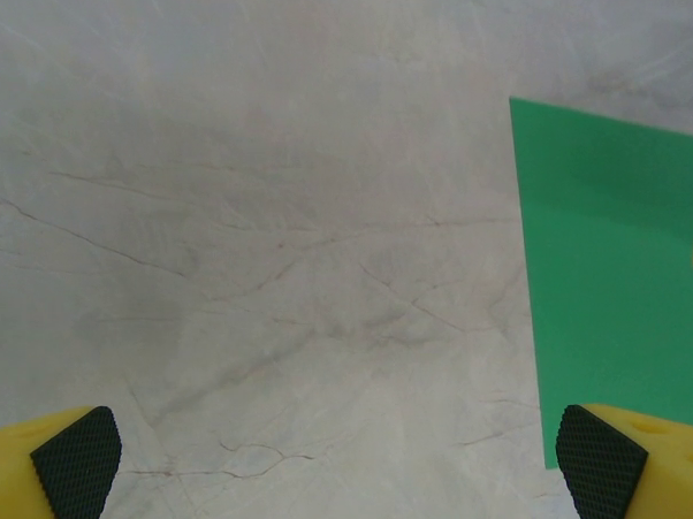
Prompt: Which one's nearer, the spot at x=571, y=161 or the spot at x=98, y=183?
Response: spot at x=98, y=183

Prompt: What's the depth to the spot at x=545, y=193 (centimetres)? No need to be exact.
Response: 24

Prompt: How much distance separates the camera from the spot at x=473, y=188 (centimetres)? No need to be exact.
Response: 22

